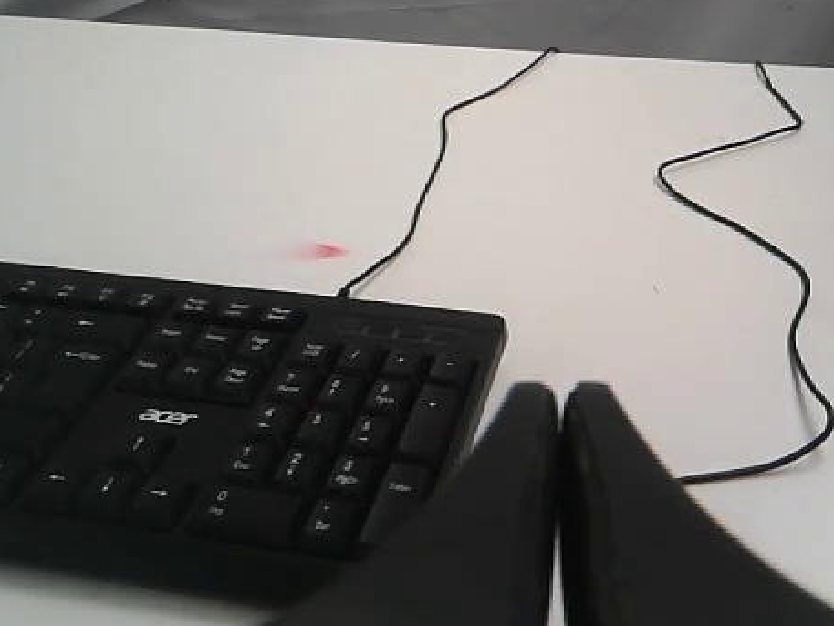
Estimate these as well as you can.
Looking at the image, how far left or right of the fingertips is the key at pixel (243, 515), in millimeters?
102 mm to the left.

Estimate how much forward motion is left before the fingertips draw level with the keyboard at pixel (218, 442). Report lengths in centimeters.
About 18.4 cm.

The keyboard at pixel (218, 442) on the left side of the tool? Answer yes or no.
Yes.

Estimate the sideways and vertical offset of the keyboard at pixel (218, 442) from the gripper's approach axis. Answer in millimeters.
120 mm to the left / 110 mm down.

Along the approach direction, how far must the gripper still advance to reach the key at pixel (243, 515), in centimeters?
About 15.2 cm.

